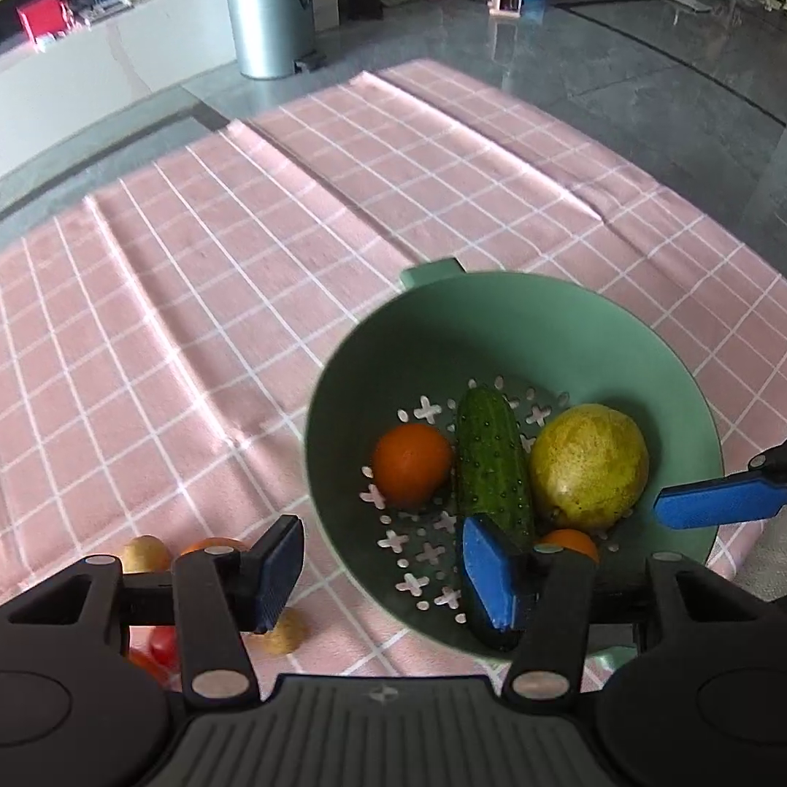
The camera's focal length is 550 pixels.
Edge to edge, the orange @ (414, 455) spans 3.9 cm.
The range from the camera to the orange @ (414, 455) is 27.0 cm.
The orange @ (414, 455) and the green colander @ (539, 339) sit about 10.4 cm from each other.
